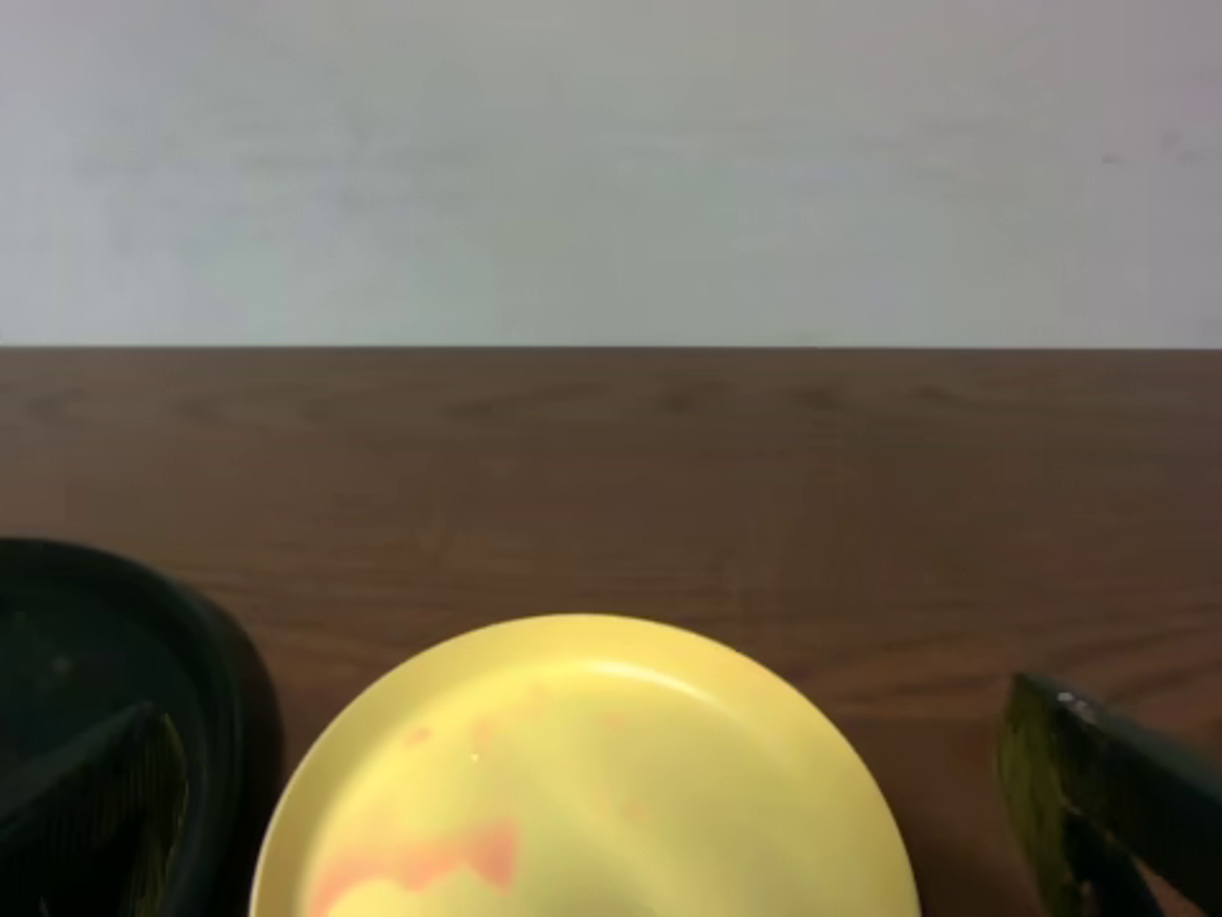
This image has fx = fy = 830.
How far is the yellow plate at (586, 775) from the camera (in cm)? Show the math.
Actual size ≈ 18.4 cm
Opposite edges: (299, 765), (864, 765)
Size in the image = 864 − 299 = 565 px
Distance from the camera = focal length × actual size / size in the image = 830 × 18.4 / 565 = 27.0 cm
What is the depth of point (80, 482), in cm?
48.8
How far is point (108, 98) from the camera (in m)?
0.56
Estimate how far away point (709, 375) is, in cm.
58.4
